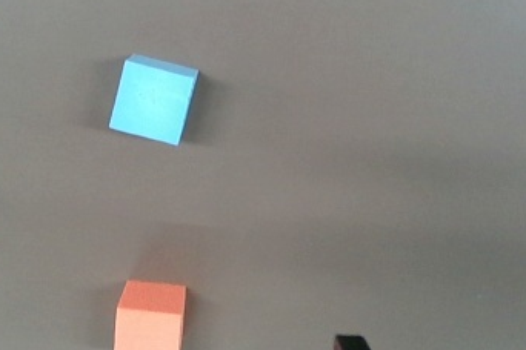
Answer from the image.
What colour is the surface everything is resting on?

The surface is a brownish grey.

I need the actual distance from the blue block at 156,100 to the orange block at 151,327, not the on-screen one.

The distance from the blue block at 156,100 to the orange block at 151,327 is 212 mm.

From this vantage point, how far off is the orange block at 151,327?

The range from the camera to the orange block at 151,327 is 545 mm.

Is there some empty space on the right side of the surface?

Yes, it's mostly bare.

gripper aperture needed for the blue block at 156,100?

The blue block at 156,100 has a width of 62 mm.

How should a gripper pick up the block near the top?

Line up with its tilt and grip two opposite sides.

